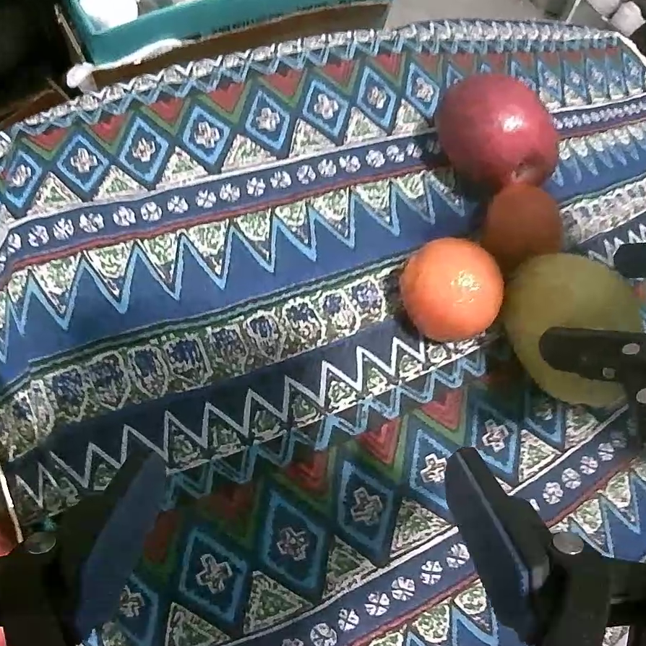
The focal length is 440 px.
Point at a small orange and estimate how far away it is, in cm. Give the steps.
Position in the image: (451, 285)
Edge pixels: (427, 244), (476, 334)
Size in pixels = sqrt((476 - 427)^2 + (334 - 244)^2) = 102 px
Physical size ≈ 4.5 cm
Depth = focal length * physical size / size in pixels = 440 * 4.5 / 102 = 19.4 cm
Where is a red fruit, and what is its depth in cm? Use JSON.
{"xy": [496, 131], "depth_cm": 19.2}
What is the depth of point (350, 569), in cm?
16.2
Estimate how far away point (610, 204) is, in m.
0.26
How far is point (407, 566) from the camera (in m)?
0.17
